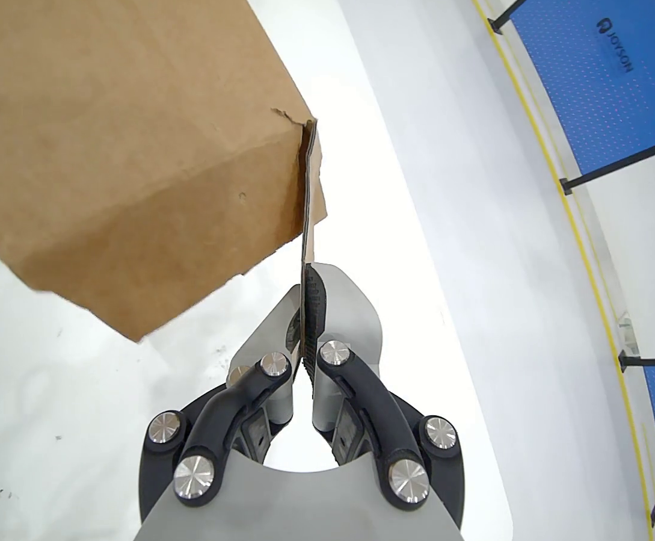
the surface at [512, 257] camera depth (feet): 5.5
range the surface at [548, 364] to the surface at [455, 217] (feet): 3.5
the surface at [420, 428]–the surface at [547, 514] distance (feet): 7.3
the surface at [419, 85]–the surface at [472, 305] distance (feet): 4.0
